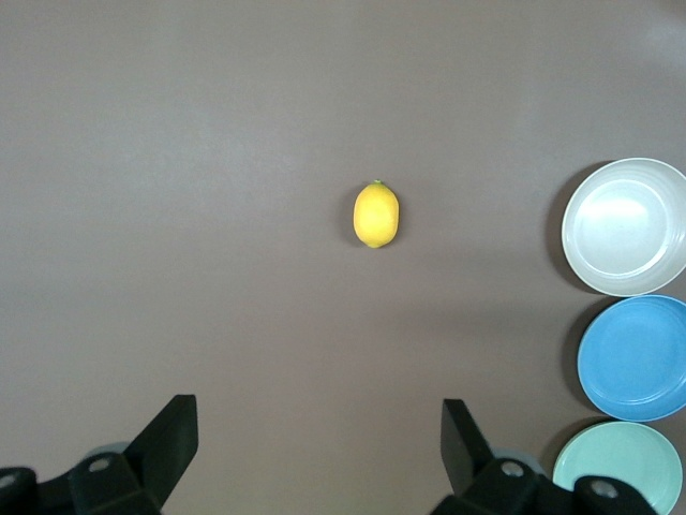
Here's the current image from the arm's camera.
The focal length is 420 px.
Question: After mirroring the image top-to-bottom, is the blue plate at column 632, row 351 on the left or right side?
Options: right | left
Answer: right

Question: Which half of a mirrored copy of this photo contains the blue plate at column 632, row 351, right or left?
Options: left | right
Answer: left

